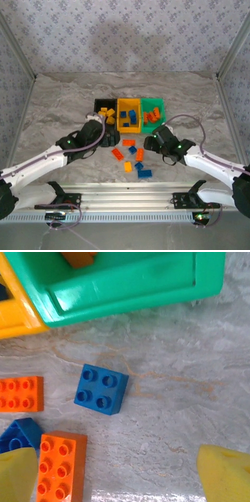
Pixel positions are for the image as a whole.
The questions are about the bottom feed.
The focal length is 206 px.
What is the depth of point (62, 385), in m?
0.18
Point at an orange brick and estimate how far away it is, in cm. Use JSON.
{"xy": [59, 471], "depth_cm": 15.3}
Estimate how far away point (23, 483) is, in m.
0.08
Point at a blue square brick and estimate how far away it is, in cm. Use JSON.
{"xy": [102, 389], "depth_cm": 15.0}
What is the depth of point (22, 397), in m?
0.18
